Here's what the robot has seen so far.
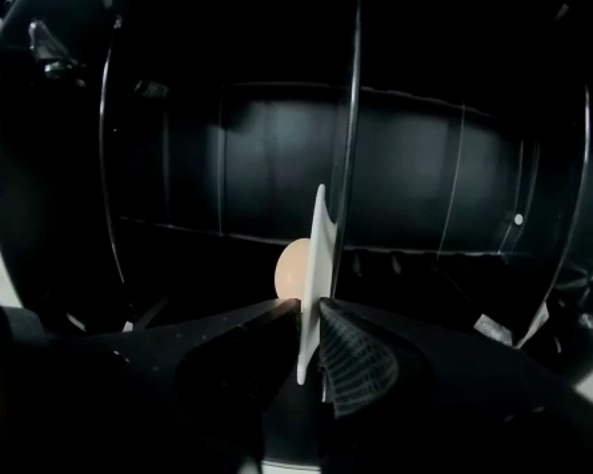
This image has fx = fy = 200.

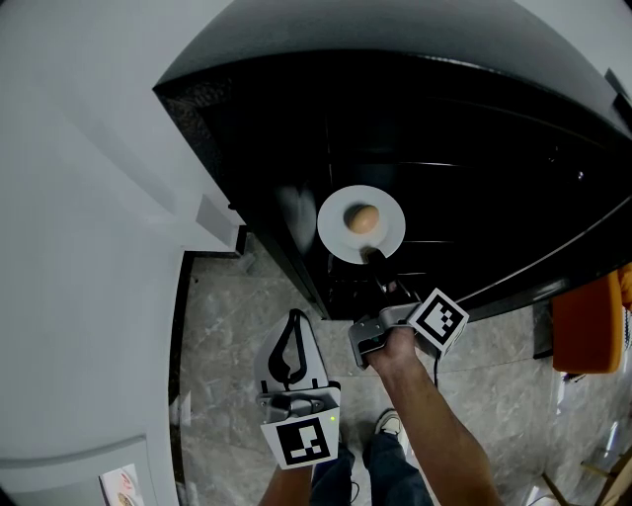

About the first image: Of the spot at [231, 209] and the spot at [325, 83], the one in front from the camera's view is the spot at [325, 83].
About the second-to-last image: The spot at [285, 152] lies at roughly 32.9 cm from the camera.
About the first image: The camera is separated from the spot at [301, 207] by 36.5 cm.
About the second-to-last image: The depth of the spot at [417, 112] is 26.8 cm.
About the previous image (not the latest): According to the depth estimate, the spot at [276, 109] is 30.0 cm from the camera.
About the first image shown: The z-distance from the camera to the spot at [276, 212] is 37.5 cm.
